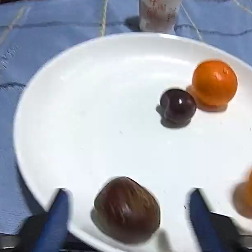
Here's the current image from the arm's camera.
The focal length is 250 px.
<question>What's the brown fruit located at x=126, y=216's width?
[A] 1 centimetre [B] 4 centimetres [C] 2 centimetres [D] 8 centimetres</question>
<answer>[B] 4 centimetres</answer>
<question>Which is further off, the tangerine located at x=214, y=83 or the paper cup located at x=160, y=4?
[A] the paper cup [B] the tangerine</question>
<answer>[A] the paper cup</answer>
